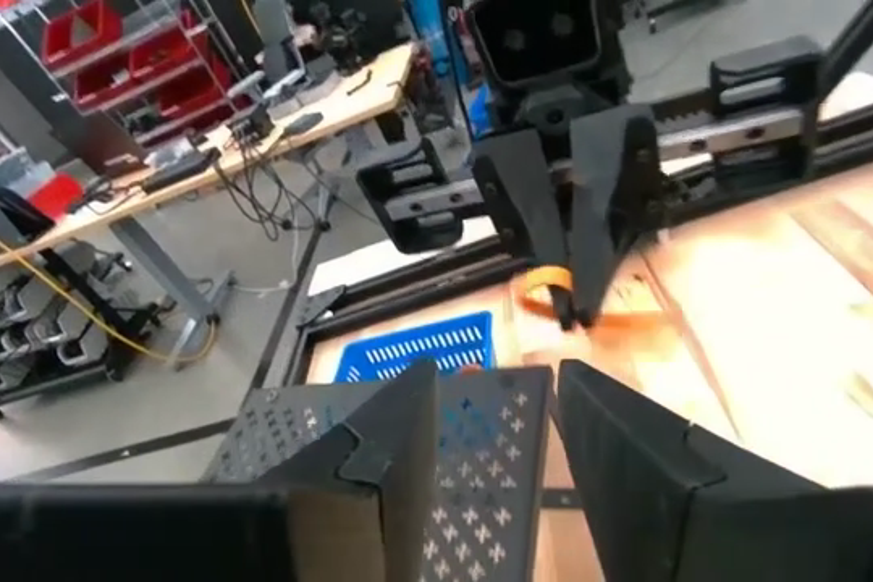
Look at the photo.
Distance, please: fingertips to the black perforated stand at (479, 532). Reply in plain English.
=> Straight-line range from the fingertips to the black perforated stand at (479, 532): 137 millimeters.
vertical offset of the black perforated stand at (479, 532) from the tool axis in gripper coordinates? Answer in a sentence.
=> The up/down move of the end effector in its own frame that lines it up with the black perforated stand at (479, 532) is 114 millimeters down.
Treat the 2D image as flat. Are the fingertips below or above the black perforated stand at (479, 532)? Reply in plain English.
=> In the 2D image, the fingertips are above the black perforated stand at (479, 532).
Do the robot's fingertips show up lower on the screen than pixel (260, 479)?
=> No.
